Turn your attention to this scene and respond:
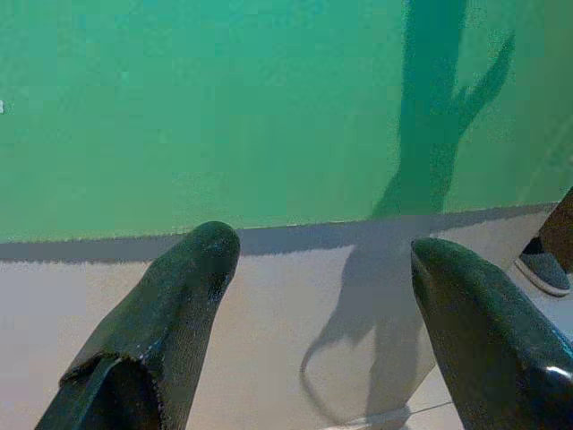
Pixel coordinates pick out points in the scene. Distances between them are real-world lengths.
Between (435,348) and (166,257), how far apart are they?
0.071m

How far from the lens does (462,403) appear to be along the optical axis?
0.259ft

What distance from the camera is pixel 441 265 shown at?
8.7 centimetres

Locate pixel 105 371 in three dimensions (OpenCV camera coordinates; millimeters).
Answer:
(-29, 24, 56)

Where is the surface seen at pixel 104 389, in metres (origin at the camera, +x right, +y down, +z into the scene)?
(-0.028, 0.027, 0.055)

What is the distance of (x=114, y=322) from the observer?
64mm

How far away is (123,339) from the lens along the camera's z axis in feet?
0.198

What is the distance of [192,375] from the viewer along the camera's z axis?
0.257 ft

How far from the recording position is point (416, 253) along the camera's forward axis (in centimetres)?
10.2

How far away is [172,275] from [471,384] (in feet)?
0.213

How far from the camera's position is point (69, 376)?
0.186 ft

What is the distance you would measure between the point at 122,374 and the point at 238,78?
151mm

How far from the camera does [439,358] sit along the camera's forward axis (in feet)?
0.301

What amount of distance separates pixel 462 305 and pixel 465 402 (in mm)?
22

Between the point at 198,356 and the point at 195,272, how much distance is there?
0.070 ft

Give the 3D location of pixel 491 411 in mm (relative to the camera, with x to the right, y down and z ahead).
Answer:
(38, 37, 68)

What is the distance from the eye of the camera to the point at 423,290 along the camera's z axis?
9.8 cm
